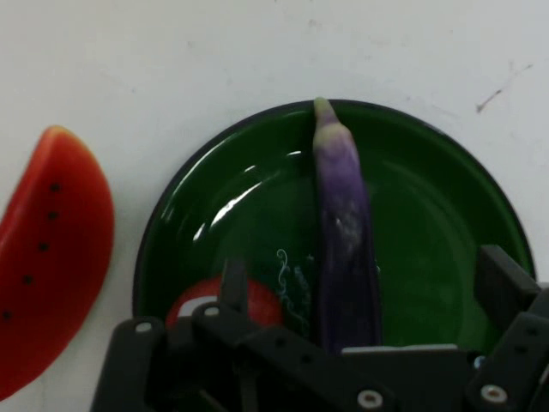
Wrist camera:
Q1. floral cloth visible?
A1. no

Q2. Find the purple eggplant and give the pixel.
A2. [343, 223]

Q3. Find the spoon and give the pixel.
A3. can't see any spoon

